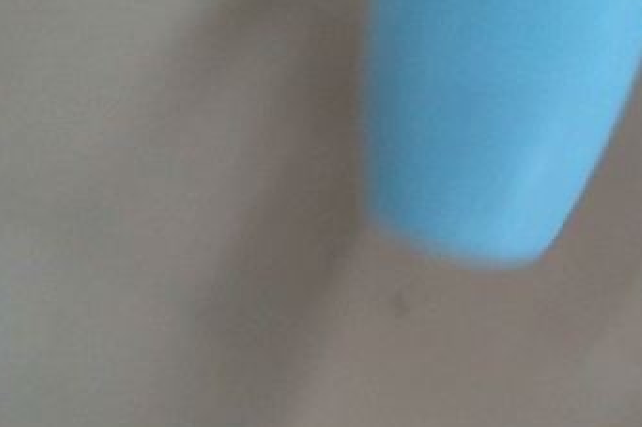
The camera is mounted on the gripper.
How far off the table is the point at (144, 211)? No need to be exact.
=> 0 in
